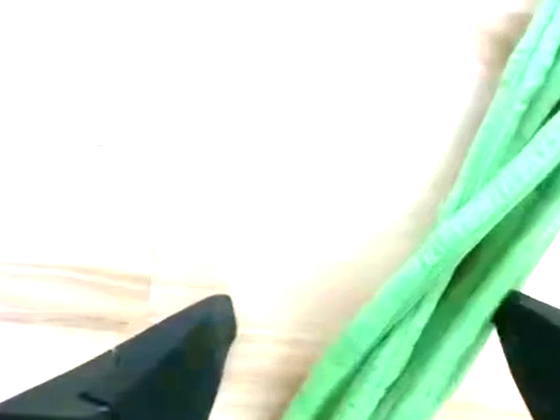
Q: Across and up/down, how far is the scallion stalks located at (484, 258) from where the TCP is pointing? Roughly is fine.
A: Right by 3 cm, up by 1 cm
